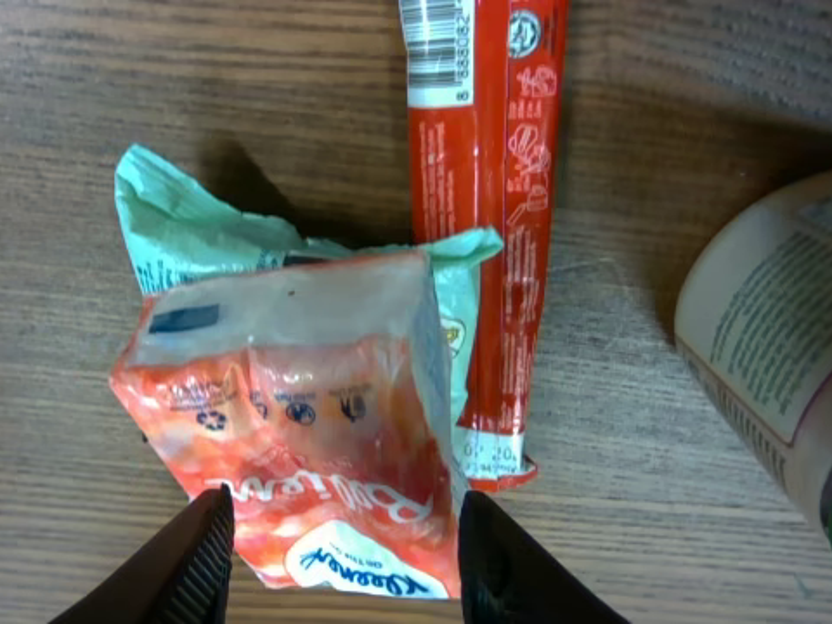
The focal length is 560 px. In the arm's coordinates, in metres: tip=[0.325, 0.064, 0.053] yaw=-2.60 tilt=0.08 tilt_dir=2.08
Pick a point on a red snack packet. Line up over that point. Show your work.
Red snack packet: pixel (486, 44)
Where the gripper would land: (344, 494)
Gap right in the image ≈ 0.026 m
Gap up in the image ≈ 0.069 m
Image right, in the arm's axes = (cos(yaw), sin(yaw)) = (cos(-2.60), sin(-2.60)) = (-0.857, -0.516)
Image up, in the arm's axes = (-sin(yaw), cos(yaw)) = (0.516, -0.857)
Move = gap right * image right + gap up * image up = 0.026 * (-0.857, -0.516) + 0.069 * (0.516, -0.857) = (0.013, -0.073) m
New position = tip + move = (0.325, 0.064) + (0.013, -0.073) = (0.338, -0.009) m
Distance to move = sqrt(0.013^2 + (-0.073)^2) = 0.074 m
Lined up before the move (within 0.02 m)? 0.074 >= 0.02, so no
